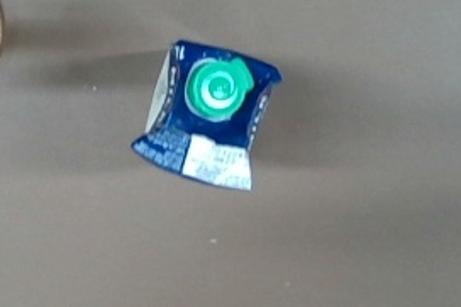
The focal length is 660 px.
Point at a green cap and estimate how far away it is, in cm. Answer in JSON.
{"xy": [217, 87], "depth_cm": 35.5}
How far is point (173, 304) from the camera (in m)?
0.581
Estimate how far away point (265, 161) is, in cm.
56.1
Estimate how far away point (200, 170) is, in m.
0.359
